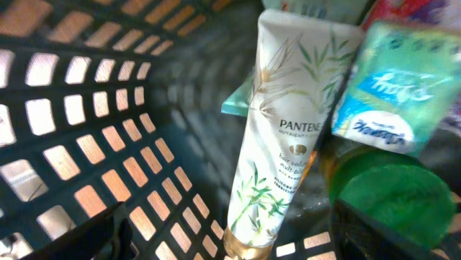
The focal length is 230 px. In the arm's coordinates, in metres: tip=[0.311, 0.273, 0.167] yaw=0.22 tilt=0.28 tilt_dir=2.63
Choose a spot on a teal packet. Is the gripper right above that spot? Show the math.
Teal packet: pixel (399, 97)
Going straight down, the gripper lands at: (254, 145)
Gap right in the image ≈ 0.082 m
Gap up in the image ≈ 0.042 m
Image right, in the arm's axes = (cos(yaw), sin(yaw)) = (cos(0.22), sin(0.22)) = (0.976, 0.218)
Image up, in the arm's axes = (-sin(yaw), cos(yaw)) = (-0.218, 0.976)
Move = gap right · image right + gap up · image up = 0.082 · (0.976, 0.218) + 0.042 · (-0.218, 0.976) = (0.071, 0.059) m
Goal = tip + move = (0.311, 0.273) + (0.071, 0.059) = (0.382, 0.332) m
Distance to move = √(0.071² + 0.059²) = 0.092 m
Lined up (within 0.02 m)? 0.092 ≥ 0.02, so no
